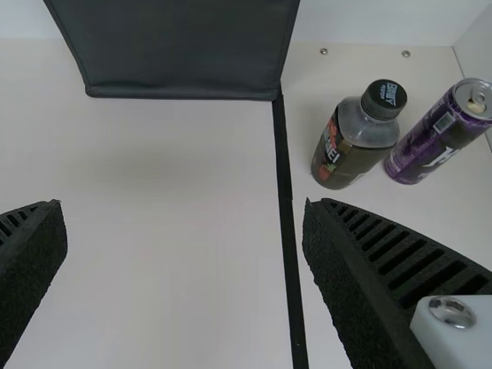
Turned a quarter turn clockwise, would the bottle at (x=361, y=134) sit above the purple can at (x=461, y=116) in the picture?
Yes
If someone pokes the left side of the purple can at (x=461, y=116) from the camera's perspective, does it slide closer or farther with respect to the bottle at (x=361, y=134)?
Farther
